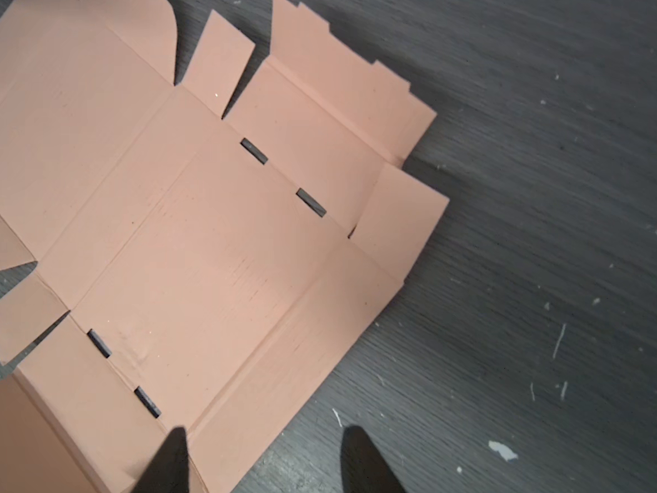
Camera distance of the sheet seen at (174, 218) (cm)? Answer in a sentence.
From the viewpoint of this photo, the sheet seen at (174, 218) is 21.4 centimetres away.
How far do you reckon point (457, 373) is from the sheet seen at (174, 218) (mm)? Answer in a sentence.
A string stretched from point (457, 373) to the sheet seen at (174, 218) would measure 175 millimetres.
